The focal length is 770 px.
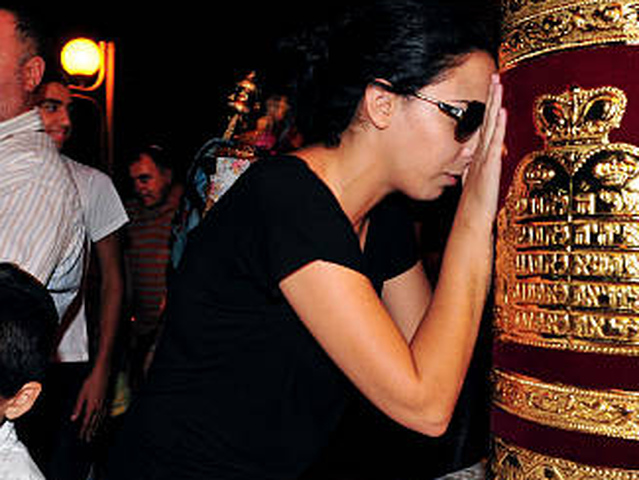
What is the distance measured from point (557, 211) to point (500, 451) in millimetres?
241

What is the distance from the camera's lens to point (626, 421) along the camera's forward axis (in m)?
0.65

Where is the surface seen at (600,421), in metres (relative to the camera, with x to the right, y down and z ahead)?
(0.23, 0.15, 0.66)

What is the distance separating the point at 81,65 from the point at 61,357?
4.65m

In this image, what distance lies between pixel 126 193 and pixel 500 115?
9.27 meters

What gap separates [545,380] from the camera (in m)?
0.70

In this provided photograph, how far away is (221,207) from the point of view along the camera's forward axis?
1.21 m

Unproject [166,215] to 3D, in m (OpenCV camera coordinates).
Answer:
(-0.91, -0.15, 4.50)

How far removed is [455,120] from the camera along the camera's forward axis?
3.49 feet

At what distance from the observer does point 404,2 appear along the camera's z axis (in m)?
1.08

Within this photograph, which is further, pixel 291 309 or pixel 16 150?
pixel 16 150

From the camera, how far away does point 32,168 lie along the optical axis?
5.16 feet

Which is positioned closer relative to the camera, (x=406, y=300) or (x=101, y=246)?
(x=406, y=300)

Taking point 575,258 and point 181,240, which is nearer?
point 575,258

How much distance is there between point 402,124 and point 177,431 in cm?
60

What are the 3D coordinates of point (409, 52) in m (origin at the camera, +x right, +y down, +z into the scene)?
(0.12, -0.26, 1.06)

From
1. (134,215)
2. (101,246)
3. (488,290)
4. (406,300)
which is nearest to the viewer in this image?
(488,290)

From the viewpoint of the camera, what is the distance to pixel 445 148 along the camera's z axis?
1082mm

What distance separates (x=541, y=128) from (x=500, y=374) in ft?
0.78

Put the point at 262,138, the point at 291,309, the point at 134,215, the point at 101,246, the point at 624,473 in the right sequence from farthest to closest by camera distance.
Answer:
1. the point at 134,215
2. the point at 101,246
3. the point at 262,138
4. the point at 291,309
5. the point at 624,473

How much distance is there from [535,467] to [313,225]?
1.51 feet

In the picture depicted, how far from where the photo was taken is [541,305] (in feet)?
2.30

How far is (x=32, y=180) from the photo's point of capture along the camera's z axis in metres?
1.55
